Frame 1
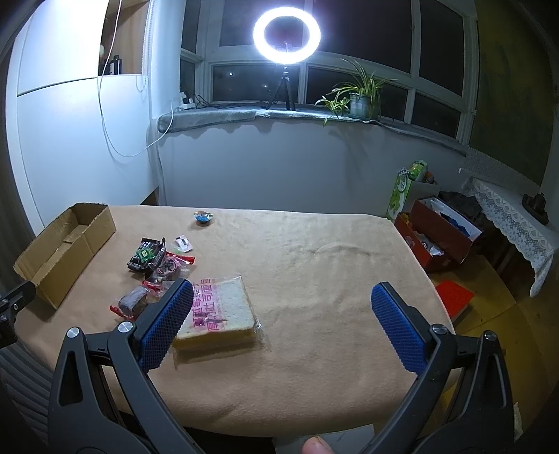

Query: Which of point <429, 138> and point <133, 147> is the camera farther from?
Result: Point <429, 138>.
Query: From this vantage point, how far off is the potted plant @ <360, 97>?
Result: About 72.0 centimetres.
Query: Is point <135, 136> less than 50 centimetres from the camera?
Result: No.
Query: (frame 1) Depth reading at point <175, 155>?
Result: About 82.5 centimetres.
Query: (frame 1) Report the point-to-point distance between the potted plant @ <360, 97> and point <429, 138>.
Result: About 40.2 centimetres.
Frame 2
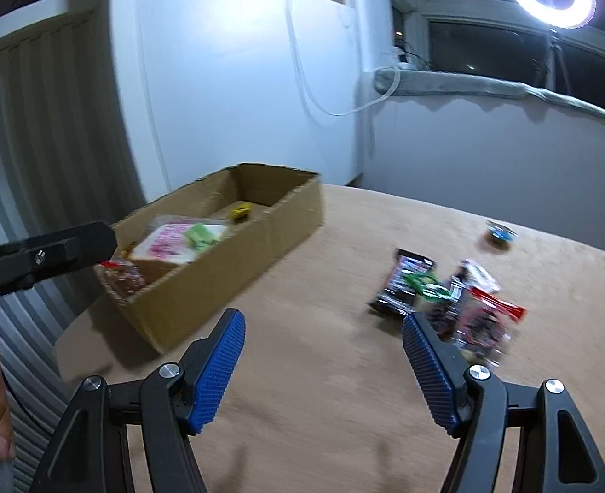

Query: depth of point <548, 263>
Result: About 23.5 centimetres.
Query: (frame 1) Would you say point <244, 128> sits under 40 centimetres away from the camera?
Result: No.
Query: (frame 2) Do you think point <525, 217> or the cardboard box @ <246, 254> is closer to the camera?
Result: The cardboard box @ <246, 254>.
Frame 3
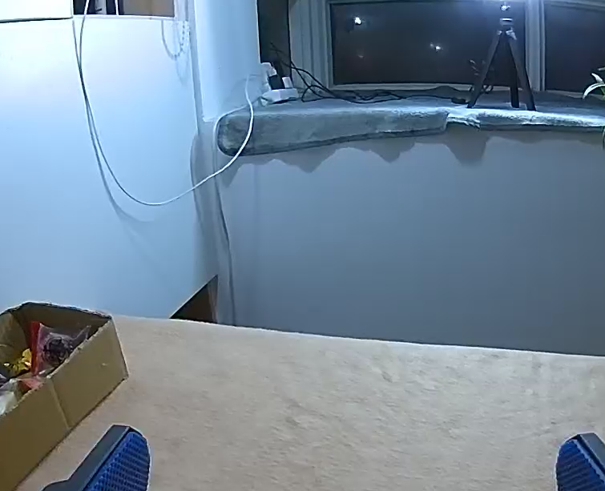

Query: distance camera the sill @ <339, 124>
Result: About 85.8 centimetres.
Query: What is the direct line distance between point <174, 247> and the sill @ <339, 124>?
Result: About 37.0 centimetres.
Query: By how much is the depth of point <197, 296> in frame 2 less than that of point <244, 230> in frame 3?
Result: 76.3 centimetres.
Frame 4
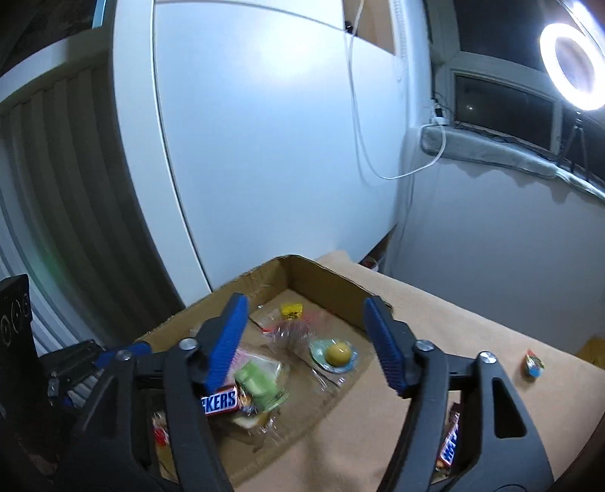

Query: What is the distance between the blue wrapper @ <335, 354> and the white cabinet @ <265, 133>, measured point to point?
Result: About 26.0 centimetres.
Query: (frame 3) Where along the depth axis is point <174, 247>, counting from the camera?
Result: About 88.7 centimetres.
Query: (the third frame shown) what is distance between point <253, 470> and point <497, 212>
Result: About 64.5 centimetres.
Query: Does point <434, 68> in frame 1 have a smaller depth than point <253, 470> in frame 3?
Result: No.
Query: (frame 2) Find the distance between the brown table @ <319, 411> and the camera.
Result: About 16.1 centimetres.
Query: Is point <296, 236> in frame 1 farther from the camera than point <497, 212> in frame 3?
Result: No.
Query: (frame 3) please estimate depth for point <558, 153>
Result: About 74.6 centimetres.
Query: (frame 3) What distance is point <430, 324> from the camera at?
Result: About 91.2 centimetres.
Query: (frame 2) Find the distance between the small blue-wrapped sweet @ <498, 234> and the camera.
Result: About 26.9 centimetres.
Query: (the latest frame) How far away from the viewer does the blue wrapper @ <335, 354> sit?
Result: About 22.0 centimetres.
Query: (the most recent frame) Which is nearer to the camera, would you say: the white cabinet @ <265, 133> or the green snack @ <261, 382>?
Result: The green snack.
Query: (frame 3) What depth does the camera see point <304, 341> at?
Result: About 50.5 centimetres.
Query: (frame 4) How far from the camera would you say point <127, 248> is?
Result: About 27.3 centimetres.
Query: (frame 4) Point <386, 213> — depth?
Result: About 64.3 centimetres.
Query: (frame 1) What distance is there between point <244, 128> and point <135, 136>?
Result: About 44.7 centimetres.
